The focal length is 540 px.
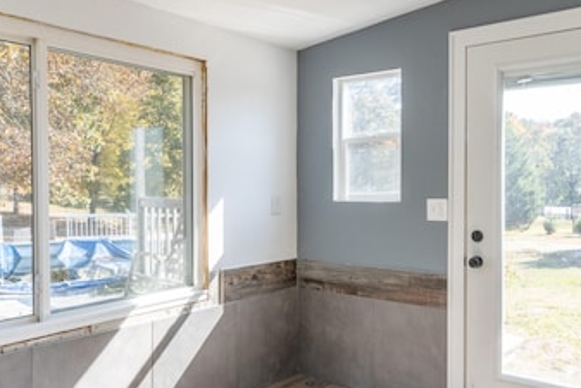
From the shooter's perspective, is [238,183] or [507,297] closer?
[507,297]

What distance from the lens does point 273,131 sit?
3622 millimetres

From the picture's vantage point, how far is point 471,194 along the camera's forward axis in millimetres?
2956

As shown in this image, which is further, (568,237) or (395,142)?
(395,142)

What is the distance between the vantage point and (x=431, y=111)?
313cm

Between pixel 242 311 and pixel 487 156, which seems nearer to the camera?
pixel 487 156

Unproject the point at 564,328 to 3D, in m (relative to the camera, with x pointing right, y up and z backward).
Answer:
(1.40, -0.69, -2.68)

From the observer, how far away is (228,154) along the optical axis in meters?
3.34

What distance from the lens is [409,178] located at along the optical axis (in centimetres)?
323

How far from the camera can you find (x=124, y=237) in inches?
112

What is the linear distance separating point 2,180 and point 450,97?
2.30m

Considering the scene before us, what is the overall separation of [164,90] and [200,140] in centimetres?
34

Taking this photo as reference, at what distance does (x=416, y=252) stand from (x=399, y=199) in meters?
0.34

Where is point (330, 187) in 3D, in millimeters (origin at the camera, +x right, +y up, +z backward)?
(268, 43, -3601)

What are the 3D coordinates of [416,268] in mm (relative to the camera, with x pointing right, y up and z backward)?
(756, -445, -3199)

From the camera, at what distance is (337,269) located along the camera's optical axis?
358cm

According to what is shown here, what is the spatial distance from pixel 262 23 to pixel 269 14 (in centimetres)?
13

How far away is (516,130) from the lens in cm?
282

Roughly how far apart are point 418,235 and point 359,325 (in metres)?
0.73

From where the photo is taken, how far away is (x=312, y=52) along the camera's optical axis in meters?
3.69

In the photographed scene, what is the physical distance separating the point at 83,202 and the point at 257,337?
145 cm
